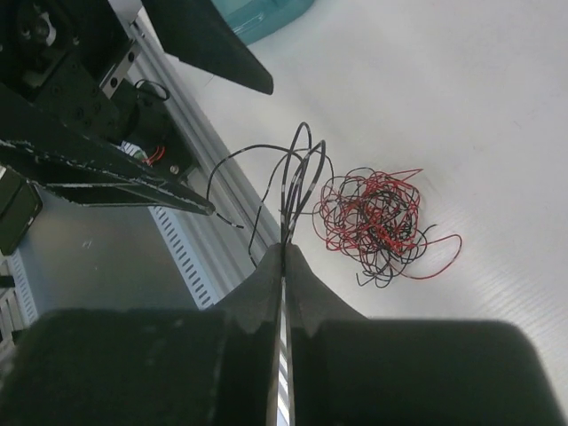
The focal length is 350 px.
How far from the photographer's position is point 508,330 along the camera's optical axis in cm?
3.3

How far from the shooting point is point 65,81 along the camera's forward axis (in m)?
0.165

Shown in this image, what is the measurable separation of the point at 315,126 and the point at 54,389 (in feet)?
1.431

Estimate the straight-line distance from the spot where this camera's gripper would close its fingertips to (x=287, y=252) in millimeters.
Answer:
14

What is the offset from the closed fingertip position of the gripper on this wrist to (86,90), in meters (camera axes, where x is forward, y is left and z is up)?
(0.028, 0.101, 0.084)

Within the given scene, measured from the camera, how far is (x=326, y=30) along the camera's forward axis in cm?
45.4

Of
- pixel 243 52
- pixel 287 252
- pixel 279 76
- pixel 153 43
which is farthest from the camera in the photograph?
pixel 153 43

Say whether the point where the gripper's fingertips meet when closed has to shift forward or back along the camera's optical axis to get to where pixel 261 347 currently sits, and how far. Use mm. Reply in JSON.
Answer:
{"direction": "back", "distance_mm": 105}

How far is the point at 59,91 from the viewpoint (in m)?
0.163

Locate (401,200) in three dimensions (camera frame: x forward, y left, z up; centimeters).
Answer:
(36.6, -12.3, 1.9)

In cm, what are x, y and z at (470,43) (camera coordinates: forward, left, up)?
(37.1, -20.1, 18.9)

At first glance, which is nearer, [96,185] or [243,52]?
[96,185]

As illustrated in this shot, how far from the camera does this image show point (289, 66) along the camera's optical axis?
0.472m

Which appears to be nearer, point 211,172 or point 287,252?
point 287,252

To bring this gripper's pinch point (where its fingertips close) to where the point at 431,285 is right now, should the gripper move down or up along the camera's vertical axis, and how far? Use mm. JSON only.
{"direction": "down", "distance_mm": 52}

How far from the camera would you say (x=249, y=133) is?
48.7cm

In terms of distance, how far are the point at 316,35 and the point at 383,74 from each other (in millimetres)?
116

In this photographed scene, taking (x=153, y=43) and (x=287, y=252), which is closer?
(x=287, y=252)

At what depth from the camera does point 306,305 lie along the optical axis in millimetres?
84

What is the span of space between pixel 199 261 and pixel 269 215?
12.9cm

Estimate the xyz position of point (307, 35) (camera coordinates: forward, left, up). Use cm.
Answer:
(46.7, -3.0, 24.8)

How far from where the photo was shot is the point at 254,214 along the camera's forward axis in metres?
0.466

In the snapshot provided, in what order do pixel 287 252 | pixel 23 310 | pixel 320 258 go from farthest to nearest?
1. pixel 23 310
2. pixel 320 258
3. pixel 287 252

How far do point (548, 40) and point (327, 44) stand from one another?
0.239 metres

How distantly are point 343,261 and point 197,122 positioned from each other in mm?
313

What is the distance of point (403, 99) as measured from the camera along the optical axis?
395 mm

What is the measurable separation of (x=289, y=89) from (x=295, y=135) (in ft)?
0.229
